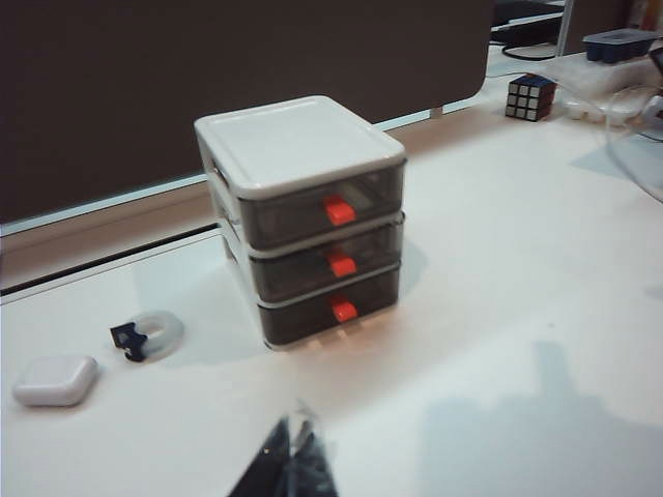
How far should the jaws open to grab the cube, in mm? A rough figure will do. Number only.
76
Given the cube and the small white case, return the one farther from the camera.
cube
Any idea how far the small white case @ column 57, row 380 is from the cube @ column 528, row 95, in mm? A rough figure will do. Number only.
785
